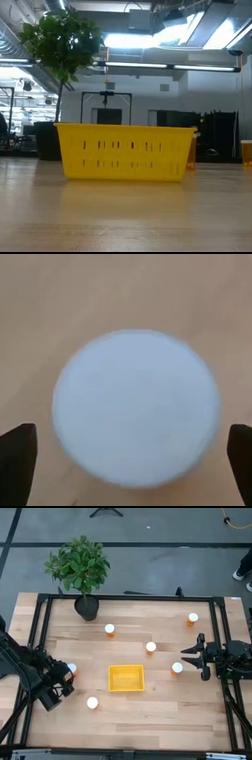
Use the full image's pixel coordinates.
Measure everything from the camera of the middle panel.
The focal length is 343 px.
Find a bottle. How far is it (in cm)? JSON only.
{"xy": [136, 406], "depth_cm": 9.2}
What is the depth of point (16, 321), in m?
0.187
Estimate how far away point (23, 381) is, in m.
0.173
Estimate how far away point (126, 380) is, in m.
0.095
